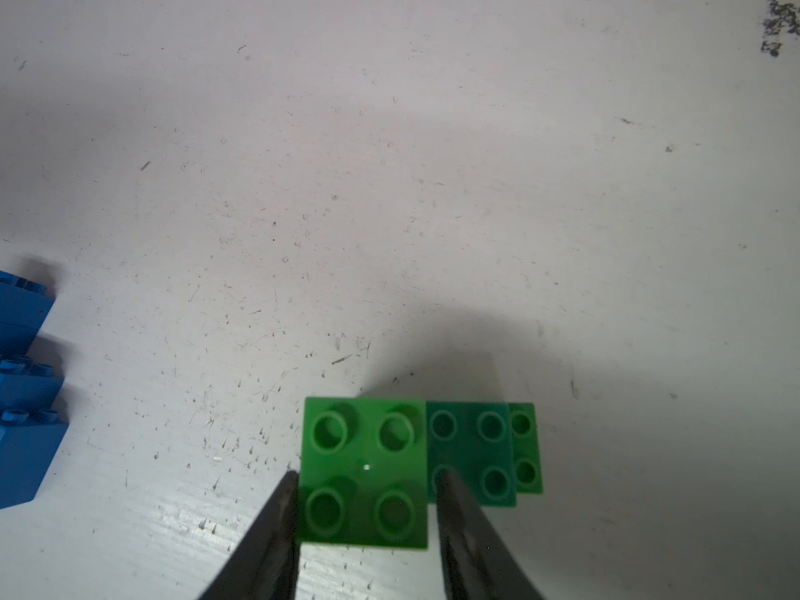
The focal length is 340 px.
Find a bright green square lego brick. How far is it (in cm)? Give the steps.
Location: (361, 501)
Edge pixels: (300, 470), (426, 474)
Size in the image = √((426 − 300)² + (474 − 470)²) = 126 px
Actual size ≈ 3.1 cm
Depth = focal length × actual size / size in the image = 340 × 3.1 / 126 = 8.4 cm
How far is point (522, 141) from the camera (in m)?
0.21
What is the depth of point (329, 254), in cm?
20.3
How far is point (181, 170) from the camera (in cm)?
22.8
